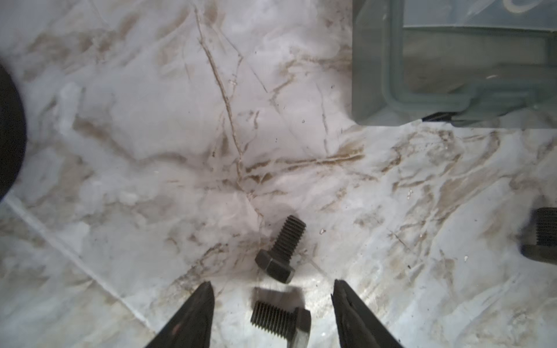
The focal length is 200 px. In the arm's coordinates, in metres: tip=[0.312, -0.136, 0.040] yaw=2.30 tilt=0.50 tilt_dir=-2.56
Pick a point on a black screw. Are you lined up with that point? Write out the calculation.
Black screw: at (273, 260)
Where the gripper would land: (273, 280)
Gap right in the image ≈ -0.001 m
Gap up in the image ≈ 0.010 m
Image right, in the arm's axes = (cos(yaw), sin(yaw)) = (cos(2.30), sin(2.30)) = (-0.666, 0.746)
Image up, in the arm's axes = (-sin(yaw), cos(yaw)) = (-0.746, -0.666)
Move = gap right × image right + gap up × image up = -0.001 × (-0.666, 0.746) + 0.010 × (-0.746, -0.666) = (-0.007, -0.007) m
Target = tip + move = (0.312, -0.136) + (-0.007, -0.007) = (0.305, -0.143) m
Distance to move = √((-0.007)² + (-0.007)²) = 0.010 m
Lined up (within 0.02 m)? 0.010 < 0.02, so yes
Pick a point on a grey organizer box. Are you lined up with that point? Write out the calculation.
Grey organizer box: at (459, 75)
Where the gripper would land: (273, 280)
Gap right in the image ≈ 0.127 m
Gap up in the image ≈ 0.118 m
Image right, in the arm's axes = (cos(yaw), sin(yaw)) = (cos(2.30), sin(2.30)) = (-0.666, 0.746)
Image up, in the arm's axes = (-sin(yaw), cos(yaw)) = (-0.746, -0.666)
Move = gap right × image right + gap up × image up = 0.127 × (-0.666, 0.746) + 0.118 × (-0.746, -0.666) = (-0.173, 0.016) m
Target = tip + move = (0.312, -0.136) + (-0.173, 0.016) = (0.139, -0.120) m
Distance to move = √((-0.173)² + 0.016²) = 0.174 m
Lined up (within 0.02 m)? 0.174 ≥ 0.02, so no
